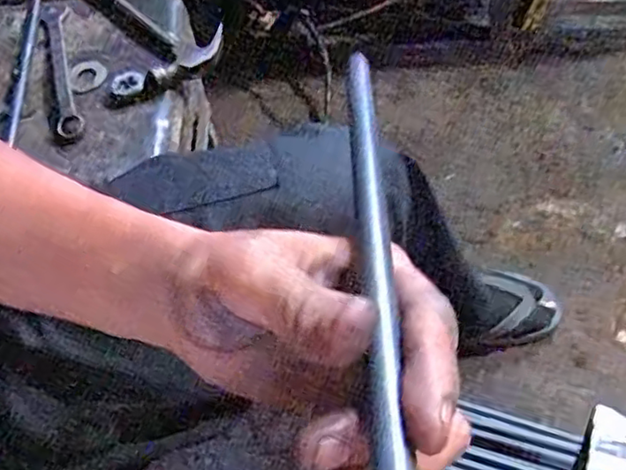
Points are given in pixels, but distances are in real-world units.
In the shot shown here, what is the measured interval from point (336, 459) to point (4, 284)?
21.6 cm

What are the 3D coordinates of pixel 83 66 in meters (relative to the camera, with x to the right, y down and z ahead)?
(-0.252, -0.185, 0.683)

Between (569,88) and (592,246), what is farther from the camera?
(569,88)

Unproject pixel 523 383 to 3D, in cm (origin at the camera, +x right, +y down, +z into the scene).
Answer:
(27.9, 19.8, 85.2)

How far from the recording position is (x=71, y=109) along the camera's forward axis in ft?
2.160

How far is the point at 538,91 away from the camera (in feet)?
3.832

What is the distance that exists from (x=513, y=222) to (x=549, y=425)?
341 millimetres

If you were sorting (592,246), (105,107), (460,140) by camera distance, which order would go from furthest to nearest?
1. (460,140)
2. (592,246)
3. (105,107)

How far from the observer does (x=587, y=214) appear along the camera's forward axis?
3.355 ft

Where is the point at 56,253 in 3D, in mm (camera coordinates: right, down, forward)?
(-121, 8, 293)

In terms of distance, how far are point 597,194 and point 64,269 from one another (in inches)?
37.46

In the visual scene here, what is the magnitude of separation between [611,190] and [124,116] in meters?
0.799

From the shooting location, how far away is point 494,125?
114.6 cm

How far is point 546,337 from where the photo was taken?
2.936 ft

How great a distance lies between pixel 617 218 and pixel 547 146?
17.2 cm

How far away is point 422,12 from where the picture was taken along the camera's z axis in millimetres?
1290

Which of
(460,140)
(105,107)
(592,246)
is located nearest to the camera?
(105,107)

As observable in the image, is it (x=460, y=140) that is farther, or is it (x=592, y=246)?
(x=460, y=140)

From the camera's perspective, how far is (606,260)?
98.6cm

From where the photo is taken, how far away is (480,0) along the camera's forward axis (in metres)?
1.247

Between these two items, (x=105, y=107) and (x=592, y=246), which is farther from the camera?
(x=592, y=246)

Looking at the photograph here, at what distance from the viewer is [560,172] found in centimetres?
107.3

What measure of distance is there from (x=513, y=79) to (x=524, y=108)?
0.071 metres
